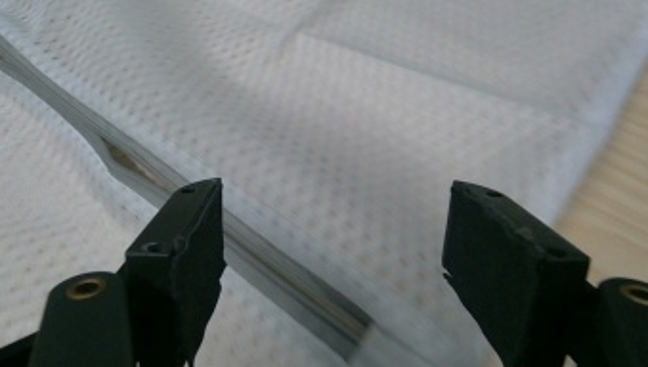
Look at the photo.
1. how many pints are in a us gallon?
eight pints
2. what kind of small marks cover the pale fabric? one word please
dots
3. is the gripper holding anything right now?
no, nothing between its fingers
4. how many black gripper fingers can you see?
there are two black gripper fingers.
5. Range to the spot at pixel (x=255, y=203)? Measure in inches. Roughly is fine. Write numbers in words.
six inches
